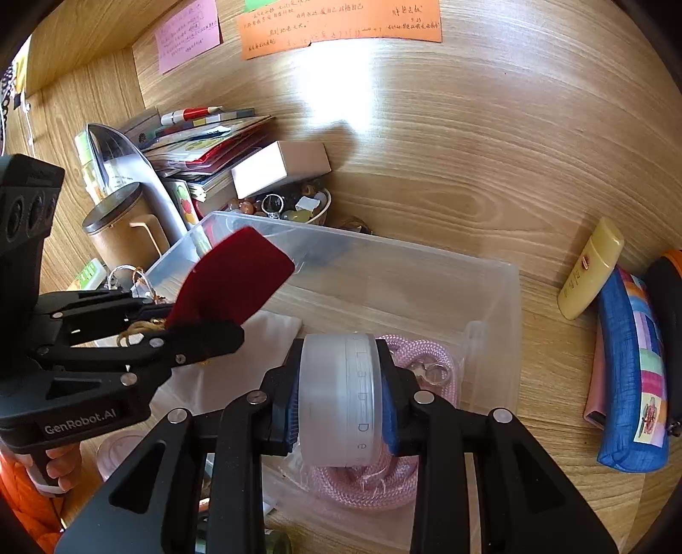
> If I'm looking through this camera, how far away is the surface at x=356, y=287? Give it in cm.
About 20.3 centimetres
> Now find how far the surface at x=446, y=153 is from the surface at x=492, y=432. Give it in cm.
About 20.9 centimetres
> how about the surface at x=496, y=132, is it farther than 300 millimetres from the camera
No
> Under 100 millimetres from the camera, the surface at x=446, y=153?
No
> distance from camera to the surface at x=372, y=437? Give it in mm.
About 83 millimetres
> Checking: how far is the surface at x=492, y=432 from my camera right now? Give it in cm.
About 6.2 centimetres
